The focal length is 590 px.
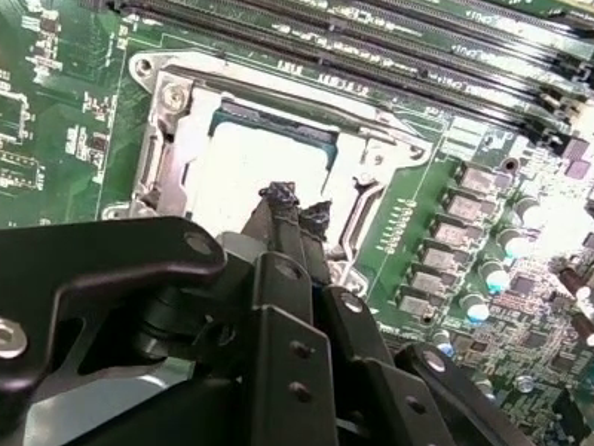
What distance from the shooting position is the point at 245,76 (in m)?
0.191

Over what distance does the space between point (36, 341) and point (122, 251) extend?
0.093ft

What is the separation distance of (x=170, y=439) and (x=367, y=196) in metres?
0.146

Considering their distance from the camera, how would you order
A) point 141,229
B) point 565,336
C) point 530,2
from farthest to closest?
point 565,336 > point 530,2 > point 141,229

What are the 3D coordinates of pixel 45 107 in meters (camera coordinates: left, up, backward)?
(0.086, 0.039, -0.196)

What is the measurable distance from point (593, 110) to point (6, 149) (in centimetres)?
19.0

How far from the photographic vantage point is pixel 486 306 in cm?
22.2

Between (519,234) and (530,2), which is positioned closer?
(530,2)

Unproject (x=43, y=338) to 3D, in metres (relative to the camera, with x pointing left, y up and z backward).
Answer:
(0.032, -0.015, -0.071)

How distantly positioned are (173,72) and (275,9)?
37 mm

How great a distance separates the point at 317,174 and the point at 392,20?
0.052m

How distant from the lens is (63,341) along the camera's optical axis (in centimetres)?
8.9

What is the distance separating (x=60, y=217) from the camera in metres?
0.214

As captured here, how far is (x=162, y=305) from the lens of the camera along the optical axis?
103 millimetres

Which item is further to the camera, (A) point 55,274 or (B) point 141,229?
(B) point 141,229

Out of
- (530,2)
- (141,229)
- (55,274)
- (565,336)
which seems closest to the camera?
(55,274)

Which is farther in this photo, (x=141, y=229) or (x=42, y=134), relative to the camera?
(x=42, y=134)

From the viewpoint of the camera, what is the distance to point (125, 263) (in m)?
0.094

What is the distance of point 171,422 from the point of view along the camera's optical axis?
0.242 feet

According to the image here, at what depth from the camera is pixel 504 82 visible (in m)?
0.193

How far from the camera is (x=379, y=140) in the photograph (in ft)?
0.657

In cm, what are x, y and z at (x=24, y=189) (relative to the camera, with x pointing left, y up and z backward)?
(10.0, 1.3, -20.9)

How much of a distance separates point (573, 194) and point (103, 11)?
164 millimetres
